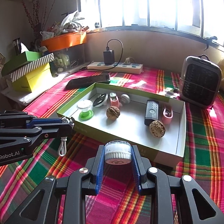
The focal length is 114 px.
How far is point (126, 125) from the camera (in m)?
0.228
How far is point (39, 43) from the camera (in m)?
0.532
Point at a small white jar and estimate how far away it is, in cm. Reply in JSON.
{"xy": [117, 152], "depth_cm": 10.3}
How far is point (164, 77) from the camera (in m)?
0.422
